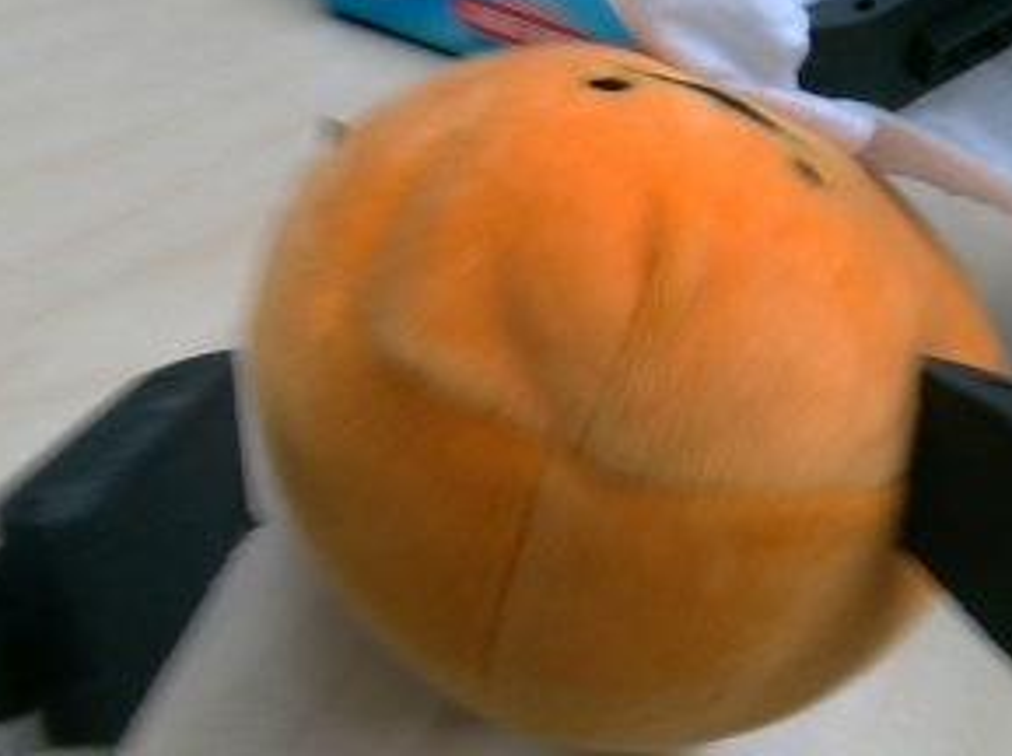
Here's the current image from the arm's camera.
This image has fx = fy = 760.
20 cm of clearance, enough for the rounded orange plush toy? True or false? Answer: True.
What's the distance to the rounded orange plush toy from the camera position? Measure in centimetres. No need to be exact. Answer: Looks like 8 cm.
